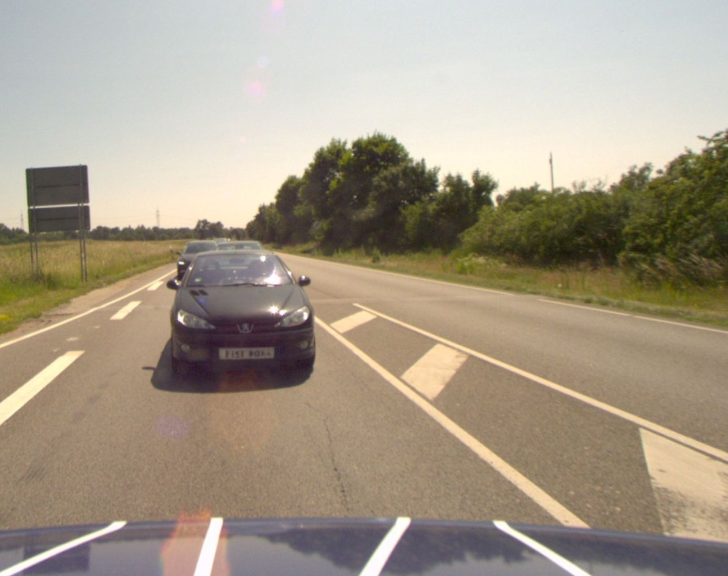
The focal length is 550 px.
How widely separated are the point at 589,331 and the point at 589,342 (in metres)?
1.02

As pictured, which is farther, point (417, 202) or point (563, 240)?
point (417, 202)

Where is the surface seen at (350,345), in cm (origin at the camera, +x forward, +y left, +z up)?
(857, 31, -85)

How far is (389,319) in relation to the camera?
440 inches

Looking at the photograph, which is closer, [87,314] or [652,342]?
[652,342]

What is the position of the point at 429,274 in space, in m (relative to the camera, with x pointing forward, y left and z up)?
(22.87, -2.18, 0.60)

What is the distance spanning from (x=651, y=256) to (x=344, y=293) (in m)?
8.82

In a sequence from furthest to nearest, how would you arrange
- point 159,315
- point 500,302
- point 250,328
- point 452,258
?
point 452,258 → point 500,302 → point 159,315 → point 250,328

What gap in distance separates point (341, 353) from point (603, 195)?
16306mm

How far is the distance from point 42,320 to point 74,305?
2515 mm

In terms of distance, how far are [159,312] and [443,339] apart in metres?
6.41

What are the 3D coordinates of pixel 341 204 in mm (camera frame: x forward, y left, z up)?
(49196, 2415, 7355)

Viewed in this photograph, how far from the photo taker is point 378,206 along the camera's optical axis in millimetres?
40420

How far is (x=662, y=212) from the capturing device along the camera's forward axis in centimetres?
1806

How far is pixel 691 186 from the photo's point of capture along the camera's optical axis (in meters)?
18.2

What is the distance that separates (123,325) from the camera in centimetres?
1018

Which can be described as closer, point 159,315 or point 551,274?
point 159,315

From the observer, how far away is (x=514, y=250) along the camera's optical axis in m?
25.4

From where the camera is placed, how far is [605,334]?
10.1m

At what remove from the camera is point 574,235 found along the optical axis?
72.1ft

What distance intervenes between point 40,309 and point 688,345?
12580 millimetres

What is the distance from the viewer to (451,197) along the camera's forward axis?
3372cm

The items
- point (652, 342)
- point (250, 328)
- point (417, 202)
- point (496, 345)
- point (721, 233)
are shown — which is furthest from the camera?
point (417, 202)
